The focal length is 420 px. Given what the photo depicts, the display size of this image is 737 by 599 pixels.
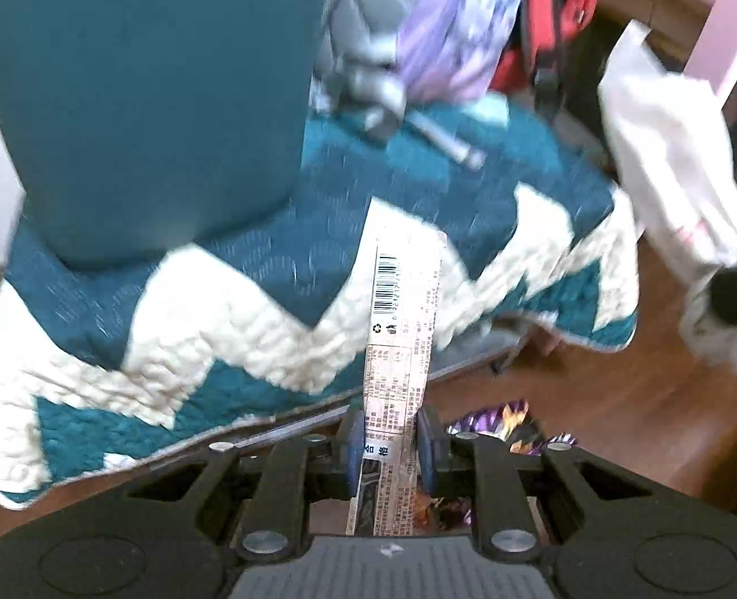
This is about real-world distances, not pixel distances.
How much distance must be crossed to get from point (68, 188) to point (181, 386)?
15.9 cm

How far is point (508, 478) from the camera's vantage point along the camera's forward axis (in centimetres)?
7.7

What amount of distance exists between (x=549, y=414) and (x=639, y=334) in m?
0.360

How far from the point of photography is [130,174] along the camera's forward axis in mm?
196

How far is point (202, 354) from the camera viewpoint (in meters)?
0.265

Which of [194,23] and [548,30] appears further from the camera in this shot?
[548,30]

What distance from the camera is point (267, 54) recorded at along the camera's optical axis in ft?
0.613

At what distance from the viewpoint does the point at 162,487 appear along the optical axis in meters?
0.077

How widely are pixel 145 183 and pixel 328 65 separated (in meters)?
0.286

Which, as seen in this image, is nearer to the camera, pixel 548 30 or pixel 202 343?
pixel 202 343

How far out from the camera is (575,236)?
399 millimetres

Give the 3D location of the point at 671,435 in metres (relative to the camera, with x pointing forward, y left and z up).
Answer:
(0.664, -0.604, -0.270)

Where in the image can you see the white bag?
[672,176]

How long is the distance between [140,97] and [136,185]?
54 millimetres

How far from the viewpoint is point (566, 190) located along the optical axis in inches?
16.07

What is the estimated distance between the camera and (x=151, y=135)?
18.5 centimetres

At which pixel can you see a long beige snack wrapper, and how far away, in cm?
(403, 301), 12.6 cm

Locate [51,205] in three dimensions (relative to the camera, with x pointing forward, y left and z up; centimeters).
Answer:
(19.6, 18.8, 5.7)

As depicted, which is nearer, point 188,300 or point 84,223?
point 84,223

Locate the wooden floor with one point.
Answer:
(609, 403)
